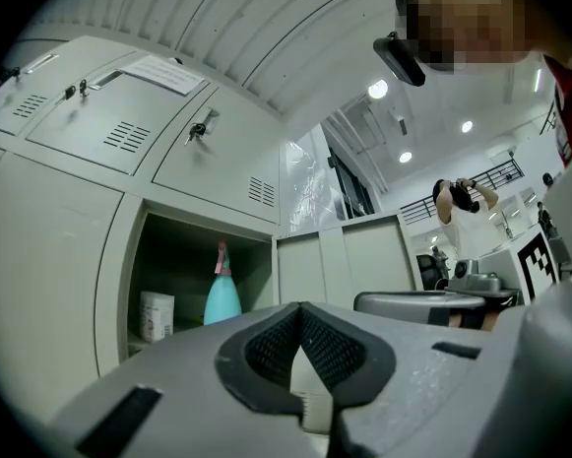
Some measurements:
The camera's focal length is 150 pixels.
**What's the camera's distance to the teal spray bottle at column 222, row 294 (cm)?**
28.7 cm.

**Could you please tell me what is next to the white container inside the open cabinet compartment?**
A teal spray bottle with a pinkish-red top is next to the white container.

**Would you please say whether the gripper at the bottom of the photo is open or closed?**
The gripper looks closed, with its fingers meeting at the tips.

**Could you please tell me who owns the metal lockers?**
Sorry, the photo can't show that.

